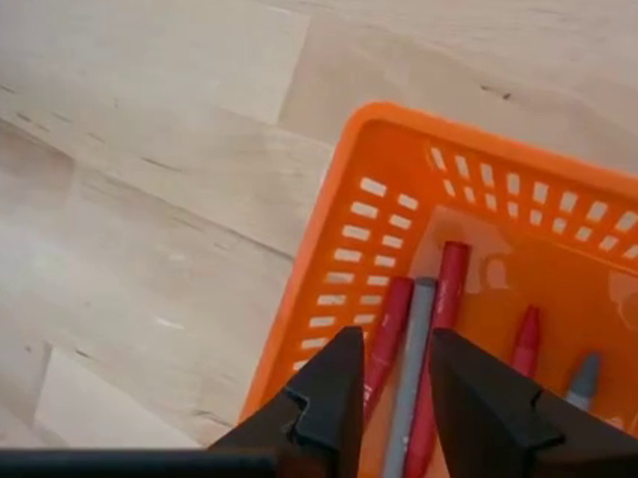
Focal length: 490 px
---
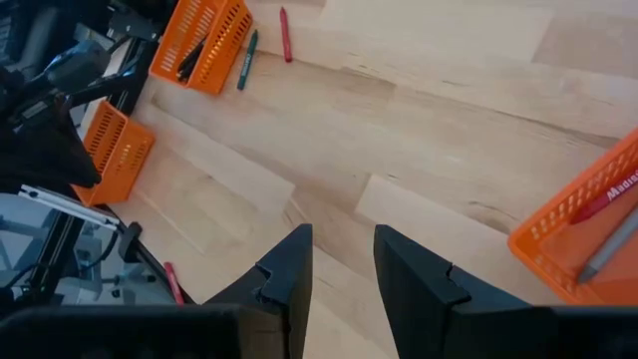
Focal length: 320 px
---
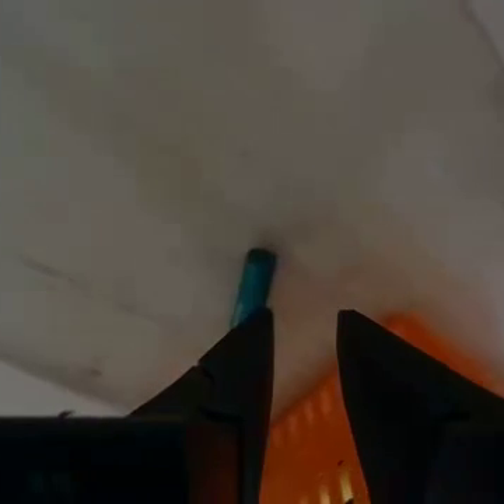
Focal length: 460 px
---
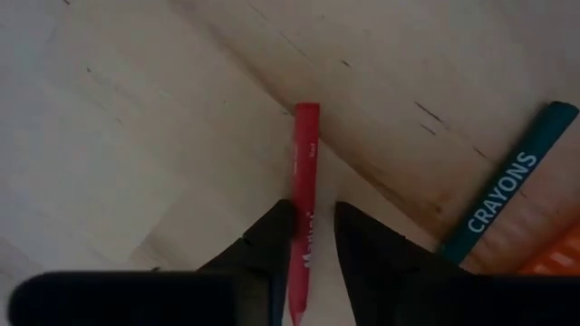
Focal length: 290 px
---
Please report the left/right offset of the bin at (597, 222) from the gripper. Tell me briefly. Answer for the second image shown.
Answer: 182 mm right to line up with the bin at (597, 222).
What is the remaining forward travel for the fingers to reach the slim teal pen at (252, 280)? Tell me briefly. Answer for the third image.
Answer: Estimated 13 mm.
